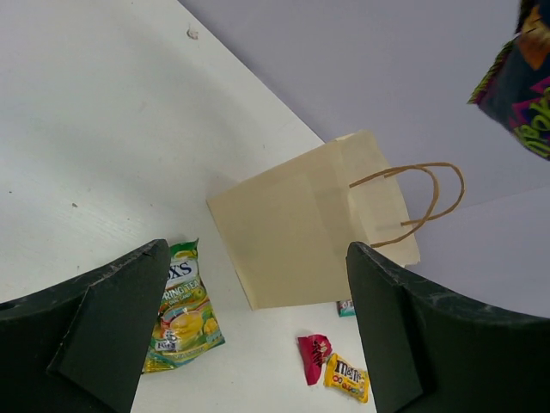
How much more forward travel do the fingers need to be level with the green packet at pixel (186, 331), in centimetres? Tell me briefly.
Roughly 7.6 cm ahead of the tips.

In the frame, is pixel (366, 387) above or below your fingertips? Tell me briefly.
In the frame, pixel (366, 387) is below the fingertips.

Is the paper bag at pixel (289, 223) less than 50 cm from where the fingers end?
Yep

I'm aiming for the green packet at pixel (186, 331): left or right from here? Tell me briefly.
Should be left.

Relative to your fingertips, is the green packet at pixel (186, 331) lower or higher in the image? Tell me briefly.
The green packet at pixel (186, 331) is lower in the image.

